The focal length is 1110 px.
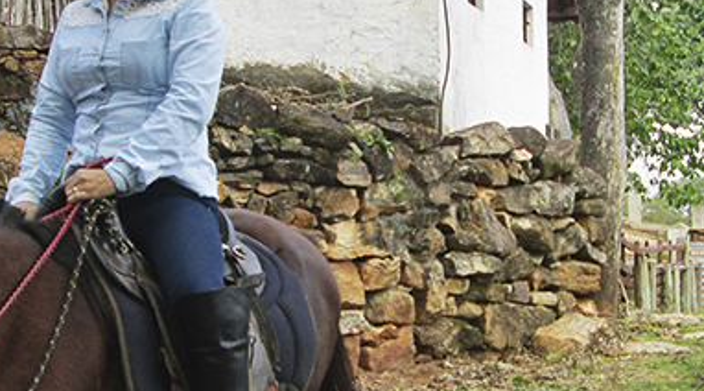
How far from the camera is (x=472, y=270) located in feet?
31.6

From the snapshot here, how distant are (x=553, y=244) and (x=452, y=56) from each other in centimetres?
229

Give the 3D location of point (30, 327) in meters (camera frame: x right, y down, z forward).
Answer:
(-0.78, 0.32, 2.74)

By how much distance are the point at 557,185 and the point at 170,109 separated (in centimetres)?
816

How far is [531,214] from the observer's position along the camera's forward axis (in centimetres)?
1053

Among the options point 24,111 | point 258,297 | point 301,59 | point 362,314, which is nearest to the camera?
point 258,297

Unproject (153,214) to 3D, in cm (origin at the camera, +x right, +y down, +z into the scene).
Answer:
(-55, 5, 309)

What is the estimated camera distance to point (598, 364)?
31.4 feet

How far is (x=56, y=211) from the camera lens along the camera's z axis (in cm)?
318

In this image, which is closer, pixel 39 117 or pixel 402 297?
pixel 39 117

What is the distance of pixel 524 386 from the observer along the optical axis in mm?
8670

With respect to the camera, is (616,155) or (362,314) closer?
(362,314)

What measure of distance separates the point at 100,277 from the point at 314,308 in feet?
3.85

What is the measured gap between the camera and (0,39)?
6.27 m

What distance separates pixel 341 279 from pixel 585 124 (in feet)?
15.3

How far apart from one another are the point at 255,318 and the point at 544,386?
5.71m

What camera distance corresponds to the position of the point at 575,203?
443 inches

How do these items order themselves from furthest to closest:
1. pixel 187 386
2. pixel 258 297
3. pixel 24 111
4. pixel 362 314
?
1. pixel 362 314
2. pixel 24 111
3. pixel 258 297
4. pixel 187 386

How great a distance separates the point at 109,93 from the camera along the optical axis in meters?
3.26

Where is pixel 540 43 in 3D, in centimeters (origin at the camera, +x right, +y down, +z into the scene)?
(276, -222, 1600)

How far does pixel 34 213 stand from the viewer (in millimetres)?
3257

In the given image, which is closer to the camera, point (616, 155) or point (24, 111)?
point (24, 111)

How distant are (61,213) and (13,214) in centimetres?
18
